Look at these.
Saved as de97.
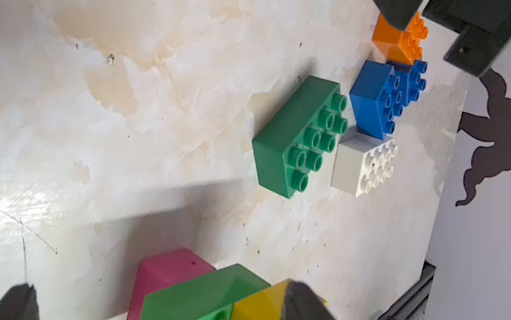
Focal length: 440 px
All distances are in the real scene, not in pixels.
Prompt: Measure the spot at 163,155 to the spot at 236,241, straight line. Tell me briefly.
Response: That's roughly 3.6 inches.

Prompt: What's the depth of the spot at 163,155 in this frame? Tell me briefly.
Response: The camera is 7.2 inches from the spot at 163,155.

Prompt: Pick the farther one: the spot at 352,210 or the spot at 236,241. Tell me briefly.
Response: The spot at 352,210, it's more distant.

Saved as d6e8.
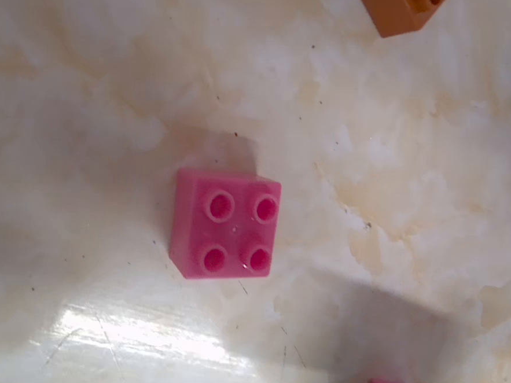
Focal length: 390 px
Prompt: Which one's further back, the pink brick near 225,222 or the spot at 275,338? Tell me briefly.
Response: The spot at 275,338, I'd say.

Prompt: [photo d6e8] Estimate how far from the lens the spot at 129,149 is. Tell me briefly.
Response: Depth: 4.9 inches.

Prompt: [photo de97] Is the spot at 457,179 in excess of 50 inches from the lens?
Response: no

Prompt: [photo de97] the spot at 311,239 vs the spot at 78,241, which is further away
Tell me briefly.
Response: The spot at 311,239 is further.

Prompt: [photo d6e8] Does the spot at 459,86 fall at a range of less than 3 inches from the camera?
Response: no

